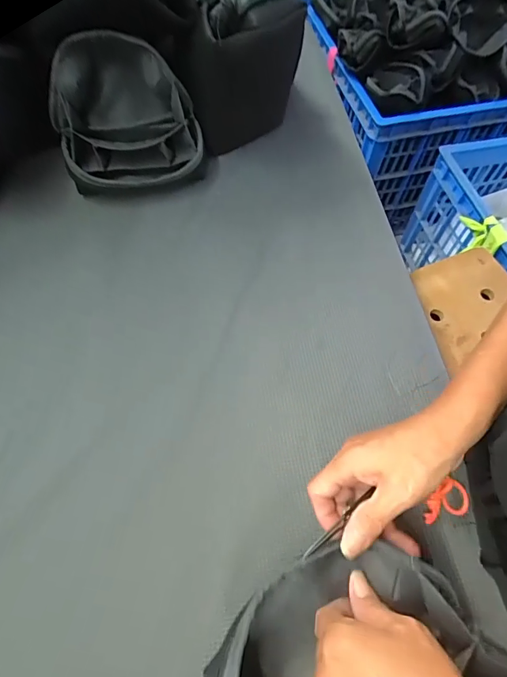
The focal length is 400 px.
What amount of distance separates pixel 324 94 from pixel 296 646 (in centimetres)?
76.7

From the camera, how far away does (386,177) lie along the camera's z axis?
4.107 ft

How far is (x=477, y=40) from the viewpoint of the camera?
997 mm

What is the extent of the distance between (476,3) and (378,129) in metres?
0.335

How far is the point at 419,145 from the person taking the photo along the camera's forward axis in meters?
1.167

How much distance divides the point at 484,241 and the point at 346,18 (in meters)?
0.862

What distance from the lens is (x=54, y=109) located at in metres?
0.479

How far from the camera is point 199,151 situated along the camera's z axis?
20.00 inches

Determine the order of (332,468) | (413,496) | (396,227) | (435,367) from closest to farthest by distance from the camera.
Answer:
(413,496)
(332,468)
(435,367)
(396,227)

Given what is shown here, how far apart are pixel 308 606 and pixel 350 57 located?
1339 mm

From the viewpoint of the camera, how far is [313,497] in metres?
0.292

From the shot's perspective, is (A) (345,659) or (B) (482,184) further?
(B) (482,184)

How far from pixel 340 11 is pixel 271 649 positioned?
163.0 centimetres

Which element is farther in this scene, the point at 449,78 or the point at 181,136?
the point at 449,78

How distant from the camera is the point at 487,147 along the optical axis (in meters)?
1.016

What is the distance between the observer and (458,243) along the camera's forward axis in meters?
1.039

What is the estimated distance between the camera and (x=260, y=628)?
269mm

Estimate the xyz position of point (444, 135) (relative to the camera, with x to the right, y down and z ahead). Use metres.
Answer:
(0.548, -0.581, 1.142)

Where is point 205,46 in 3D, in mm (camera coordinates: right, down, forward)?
(-57, -344, 470)

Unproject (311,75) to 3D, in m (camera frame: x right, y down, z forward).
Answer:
(0.095, -0.431, 0.652)

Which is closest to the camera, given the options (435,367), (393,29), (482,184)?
(435,367)

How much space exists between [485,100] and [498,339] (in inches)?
43.49

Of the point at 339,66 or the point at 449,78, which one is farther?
the point at 339,66
